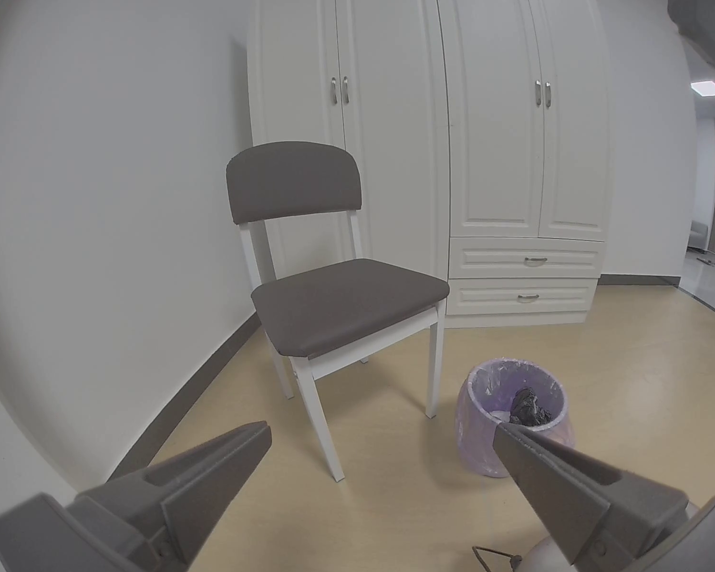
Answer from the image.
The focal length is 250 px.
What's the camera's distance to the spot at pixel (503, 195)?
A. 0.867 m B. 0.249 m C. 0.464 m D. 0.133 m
A
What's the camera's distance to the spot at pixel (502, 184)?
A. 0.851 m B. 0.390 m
A
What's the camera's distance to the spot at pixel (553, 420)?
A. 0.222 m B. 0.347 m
B
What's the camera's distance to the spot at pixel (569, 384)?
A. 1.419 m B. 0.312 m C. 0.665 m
C
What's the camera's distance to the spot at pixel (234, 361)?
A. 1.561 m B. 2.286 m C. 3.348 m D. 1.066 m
D
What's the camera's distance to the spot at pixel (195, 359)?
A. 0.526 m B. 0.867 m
B
